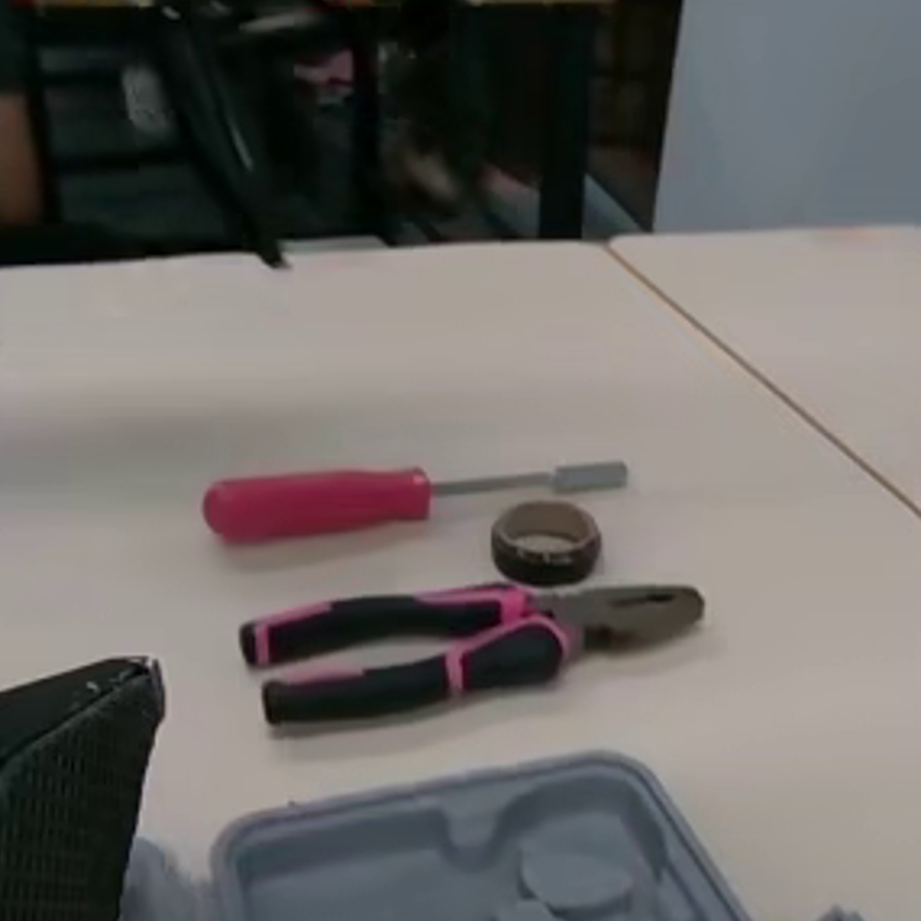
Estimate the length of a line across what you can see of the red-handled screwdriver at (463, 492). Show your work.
True size ~ 16.8 cm
Endpoints: (204, 513), (626, 480)
Apparent size = sqrt((626 - 204)**2 + (513 - 480)**2) = 423 px
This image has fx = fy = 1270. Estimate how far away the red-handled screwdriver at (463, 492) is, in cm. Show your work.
Depth = focal length * true size / apparent size = 1270 * 16.8 / 423 = 50.4 cm
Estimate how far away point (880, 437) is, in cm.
56.7
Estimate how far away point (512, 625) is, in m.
0.40
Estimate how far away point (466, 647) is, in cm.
38.7
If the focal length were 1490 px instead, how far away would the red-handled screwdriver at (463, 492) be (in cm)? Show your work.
Depth = focal length * true size / apparent size = 1490 * 16.8 / 423 = 59.2 cm
